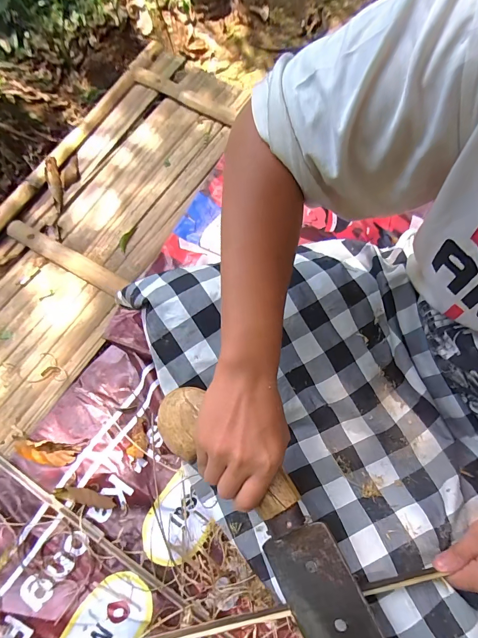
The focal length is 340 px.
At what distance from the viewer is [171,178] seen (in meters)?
0.796

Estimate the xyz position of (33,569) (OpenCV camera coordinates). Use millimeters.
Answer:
(-311, 389, 506)

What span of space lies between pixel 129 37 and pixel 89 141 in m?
1.246

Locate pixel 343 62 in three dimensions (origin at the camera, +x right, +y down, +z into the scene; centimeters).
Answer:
(7.1, -16.2, 23.7)

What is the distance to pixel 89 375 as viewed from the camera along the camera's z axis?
24.56 inches

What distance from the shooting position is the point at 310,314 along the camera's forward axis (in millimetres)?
406

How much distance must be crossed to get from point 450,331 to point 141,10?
2087 millimetres

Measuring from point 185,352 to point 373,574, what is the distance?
302 mm

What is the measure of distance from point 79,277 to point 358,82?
622 mm

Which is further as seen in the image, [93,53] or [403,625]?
[93,53]

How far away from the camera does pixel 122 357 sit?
0.640 m

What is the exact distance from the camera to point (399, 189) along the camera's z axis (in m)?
0.253

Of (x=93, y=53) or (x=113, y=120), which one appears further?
(x=93, y=53)

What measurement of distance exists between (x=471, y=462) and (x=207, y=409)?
305mm

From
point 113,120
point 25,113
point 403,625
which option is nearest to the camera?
point 403,625

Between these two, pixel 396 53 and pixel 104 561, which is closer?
pixel 396 53

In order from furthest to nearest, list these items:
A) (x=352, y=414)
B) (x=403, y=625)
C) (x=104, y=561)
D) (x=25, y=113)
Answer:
(x=25, y=113) > (x=104, y=561) > (x=352, y=414) > (x=403, y=625)

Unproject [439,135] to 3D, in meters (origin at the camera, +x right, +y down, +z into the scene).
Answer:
(0.122, -0.107, 0.204)

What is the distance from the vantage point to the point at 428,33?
187 mm

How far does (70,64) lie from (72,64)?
1.1 cm

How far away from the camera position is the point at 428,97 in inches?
7.75

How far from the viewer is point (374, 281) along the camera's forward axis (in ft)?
1.412

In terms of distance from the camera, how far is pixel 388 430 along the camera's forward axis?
1.188 feet
